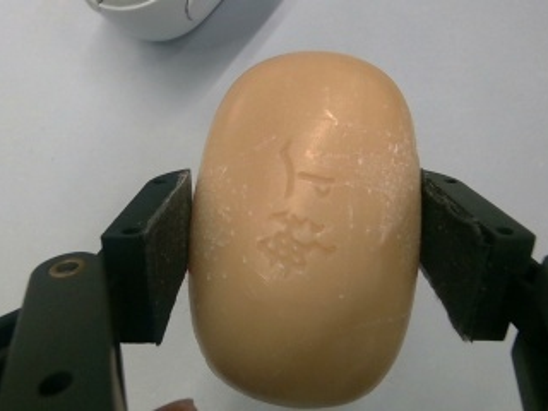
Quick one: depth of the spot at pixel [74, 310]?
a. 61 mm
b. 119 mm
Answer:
a
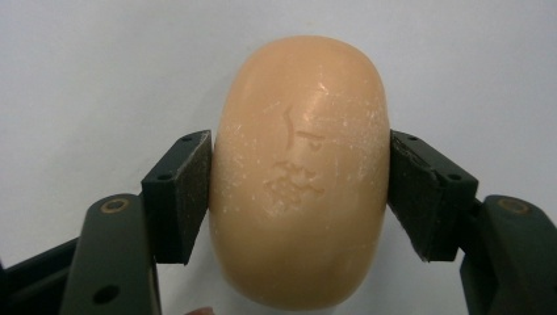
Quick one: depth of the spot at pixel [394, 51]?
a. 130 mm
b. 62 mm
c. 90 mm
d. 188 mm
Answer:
a
